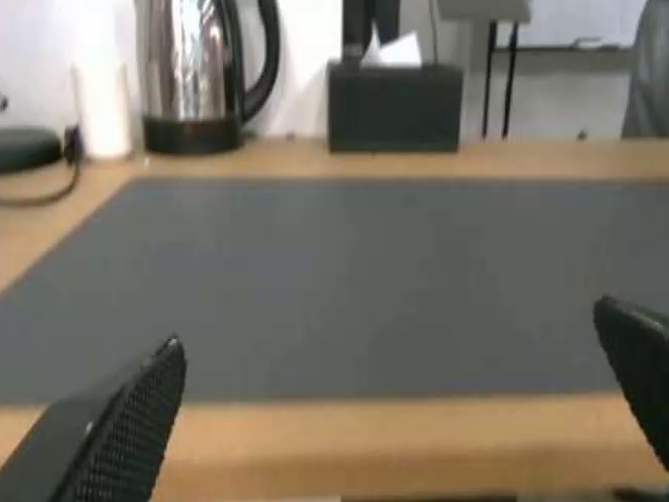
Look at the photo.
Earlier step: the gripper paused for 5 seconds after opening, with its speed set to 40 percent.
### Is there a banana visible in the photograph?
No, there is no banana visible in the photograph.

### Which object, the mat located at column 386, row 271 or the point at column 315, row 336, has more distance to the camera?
The mat located at column 386, row 271.

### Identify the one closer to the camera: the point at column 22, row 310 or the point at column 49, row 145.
The point at column 22, row 310.

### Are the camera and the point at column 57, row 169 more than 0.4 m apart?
Yes.

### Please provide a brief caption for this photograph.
Gripper facing a mostly clear work surface

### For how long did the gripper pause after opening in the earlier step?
5 seconds

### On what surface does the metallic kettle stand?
The kettle stands on a light wood-coloured tabletop.

